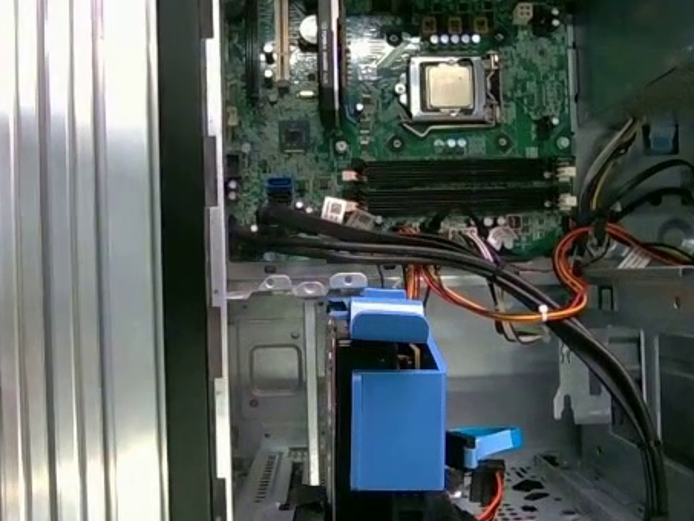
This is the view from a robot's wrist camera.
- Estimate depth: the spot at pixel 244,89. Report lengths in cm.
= 41.9
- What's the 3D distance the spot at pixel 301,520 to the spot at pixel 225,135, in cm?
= 32.9
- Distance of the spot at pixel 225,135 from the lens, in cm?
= 41.7
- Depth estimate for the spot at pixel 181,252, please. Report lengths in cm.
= 26.2
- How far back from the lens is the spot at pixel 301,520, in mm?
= 130
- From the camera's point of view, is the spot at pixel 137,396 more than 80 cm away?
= No
